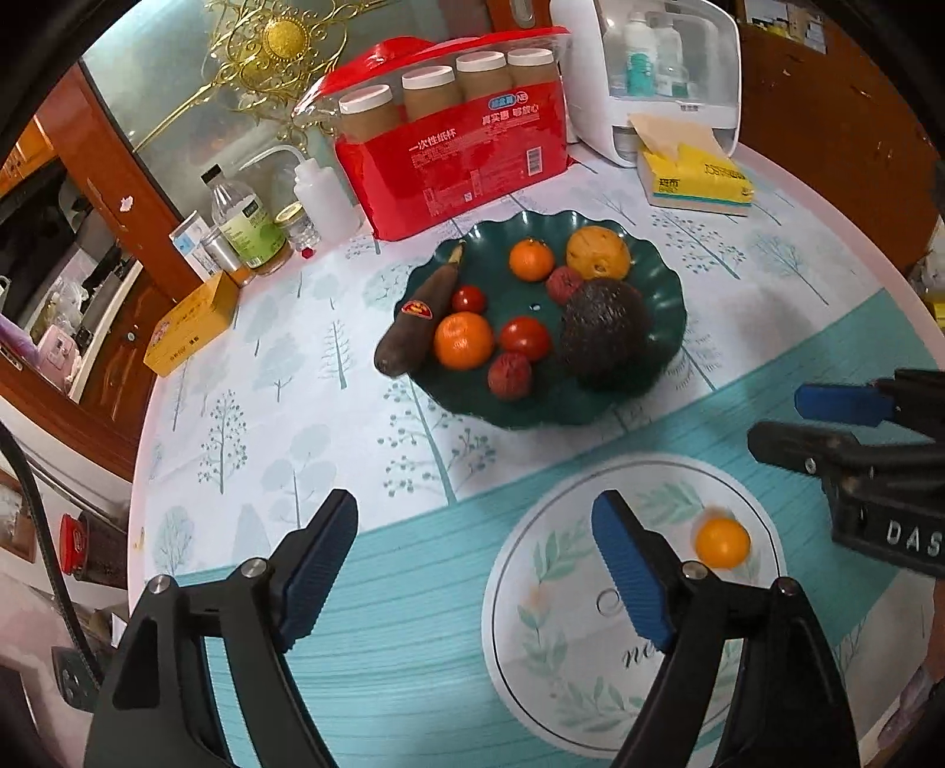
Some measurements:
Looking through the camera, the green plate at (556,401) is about 24.5cm away.
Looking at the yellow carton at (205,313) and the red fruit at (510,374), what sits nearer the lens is the red fruit.
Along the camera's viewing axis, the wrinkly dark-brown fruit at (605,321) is 21.7cm out.
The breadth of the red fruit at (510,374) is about 2.9cm.
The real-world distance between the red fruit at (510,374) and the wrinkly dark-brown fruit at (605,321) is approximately 7.3cm.
